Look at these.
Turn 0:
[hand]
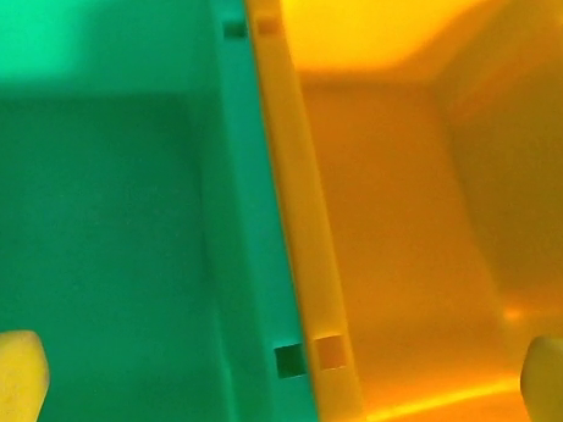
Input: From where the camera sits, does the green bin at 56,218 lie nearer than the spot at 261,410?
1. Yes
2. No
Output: 2
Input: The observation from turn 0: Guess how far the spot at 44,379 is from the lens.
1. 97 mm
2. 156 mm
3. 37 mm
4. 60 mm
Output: 1
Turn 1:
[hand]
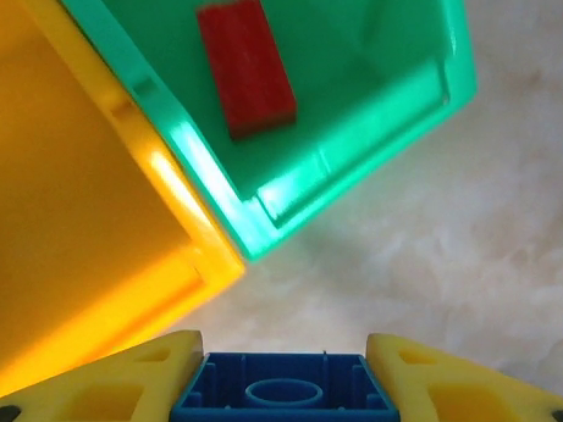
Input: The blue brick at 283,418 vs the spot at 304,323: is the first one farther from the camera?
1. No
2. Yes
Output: 1
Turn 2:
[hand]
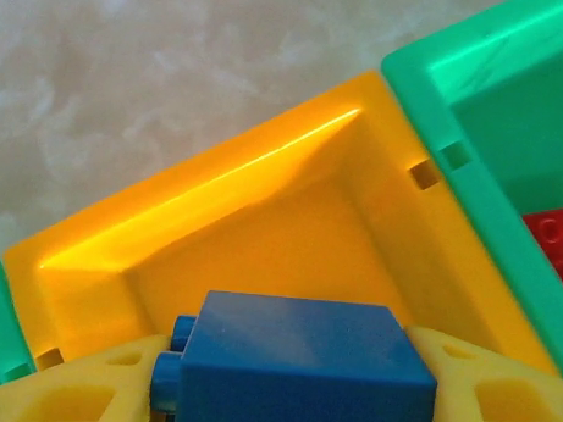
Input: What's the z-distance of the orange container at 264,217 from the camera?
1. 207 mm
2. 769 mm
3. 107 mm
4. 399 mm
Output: 1
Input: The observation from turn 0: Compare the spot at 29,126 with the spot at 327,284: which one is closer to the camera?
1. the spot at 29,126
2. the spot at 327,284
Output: 2
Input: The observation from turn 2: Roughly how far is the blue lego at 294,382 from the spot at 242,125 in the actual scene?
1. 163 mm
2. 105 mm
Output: 1
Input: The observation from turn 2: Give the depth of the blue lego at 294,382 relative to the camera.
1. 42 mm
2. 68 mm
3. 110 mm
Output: 2
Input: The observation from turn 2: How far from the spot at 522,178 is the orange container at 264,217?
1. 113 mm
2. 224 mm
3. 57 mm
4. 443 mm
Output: 1
